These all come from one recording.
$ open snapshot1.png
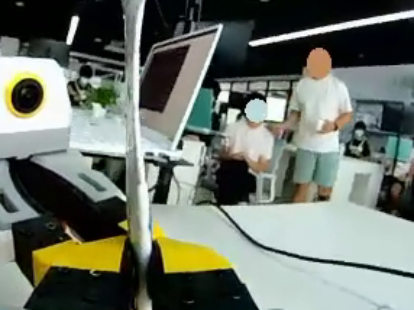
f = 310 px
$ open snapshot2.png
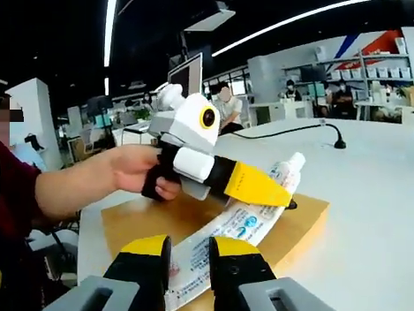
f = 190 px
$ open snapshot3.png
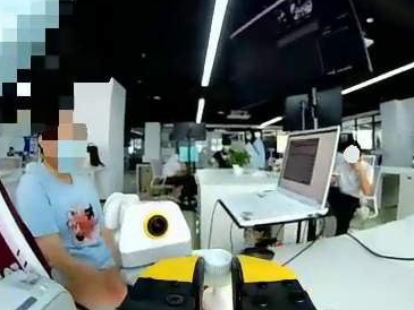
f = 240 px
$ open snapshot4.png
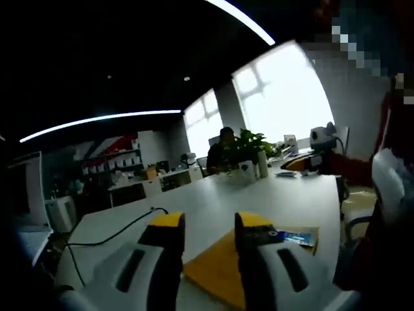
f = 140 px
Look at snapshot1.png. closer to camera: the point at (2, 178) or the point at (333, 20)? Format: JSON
{"answer": "point at (2, 178)"}
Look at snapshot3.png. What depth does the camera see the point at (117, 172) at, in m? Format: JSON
{"answer_m": 4.409}
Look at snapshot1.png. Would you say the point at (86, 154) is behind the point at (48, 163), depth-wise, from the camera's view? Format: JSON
{"answer": true}
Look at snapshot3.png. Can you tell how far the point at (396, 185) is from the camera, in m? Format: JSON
{"answer_m": 2.864}
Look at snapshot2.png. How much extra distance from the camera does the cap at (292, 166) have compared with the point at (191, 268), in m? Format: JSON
{"answer_m": 0.031}
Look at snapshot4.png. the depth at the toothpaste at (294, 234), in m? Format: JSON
{"answer_m": 0.202}
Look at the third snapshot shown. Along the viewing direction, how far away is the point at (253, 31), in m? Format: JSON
{"answer_m": 0.850}
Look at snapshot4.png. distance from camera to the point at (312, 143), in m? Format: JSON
{"answer_m": 0.300}
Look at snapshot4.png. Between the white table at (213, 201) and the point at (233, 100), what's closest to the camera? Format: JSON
{"answer": "white table at (213, 201)"}
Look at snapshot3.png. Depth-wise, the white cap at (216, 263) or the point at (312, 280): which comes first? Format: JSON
{"answer": "white cap at (216, 263)"}
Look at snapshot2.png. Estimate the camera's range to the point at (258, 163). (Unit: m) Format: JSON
{"answer_m": 0.428}
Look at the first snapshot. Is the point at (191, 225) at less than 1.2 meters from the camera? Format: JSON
{"answer": true}
